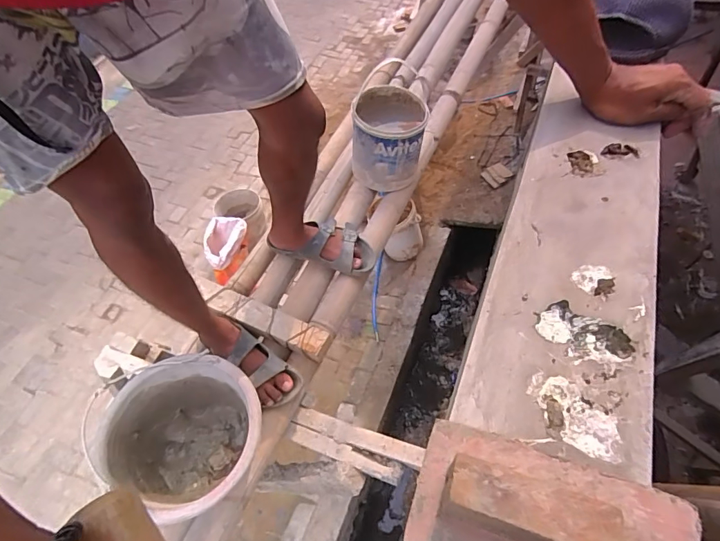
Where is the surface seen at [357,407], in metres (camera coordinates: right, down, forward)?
(-0.010, 0.681, 2.137)

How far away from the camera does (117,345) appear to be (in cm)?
95.1

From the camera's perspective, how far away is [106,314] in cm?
244.1

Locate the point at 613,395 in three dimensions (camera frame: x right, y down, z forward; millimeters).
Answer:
(184, 91, 310)

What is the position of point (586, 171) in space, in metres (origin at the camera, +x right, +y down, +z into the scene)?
(0.234, -0.101, 0.448)

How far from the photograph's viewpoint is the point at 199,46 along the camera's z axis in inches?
20.33

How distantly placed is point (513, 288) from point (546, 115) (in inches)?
9.87

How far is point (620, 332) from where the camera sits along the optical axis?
33.8cm

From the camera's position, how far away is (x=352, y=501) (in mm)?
1983

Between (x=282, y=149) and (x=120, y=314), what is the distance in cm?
214.3

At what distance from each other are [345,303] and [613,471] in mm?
702

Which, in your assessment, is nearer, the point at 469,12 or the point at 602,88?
the point at 602,88

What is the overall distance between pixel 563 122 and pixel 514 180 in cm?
226.2

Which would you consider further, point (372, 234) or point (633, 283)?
point (372, 234)

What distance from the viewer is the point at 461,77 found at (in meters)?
1.325

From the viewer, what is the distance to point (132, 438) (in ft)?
2.301

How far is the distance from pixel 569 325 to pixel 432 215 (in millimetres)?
2340

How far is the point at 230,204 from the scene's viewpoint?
2626 mm

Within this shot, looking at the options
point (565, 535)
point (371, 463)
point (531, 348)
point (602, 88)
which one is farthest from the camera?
point (371, 463)

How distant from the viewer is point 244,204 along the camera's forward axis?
2612 millimetres

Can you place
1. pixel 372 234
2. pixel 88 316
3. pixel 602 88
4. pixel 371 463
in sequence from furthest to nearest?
pixel 88 316
pixel 372 234
pixel 371 463
pixel 602 88

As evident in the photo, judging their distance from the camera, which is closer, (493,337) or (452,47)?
(493,337)

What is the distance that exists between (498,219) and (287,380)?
1968mm
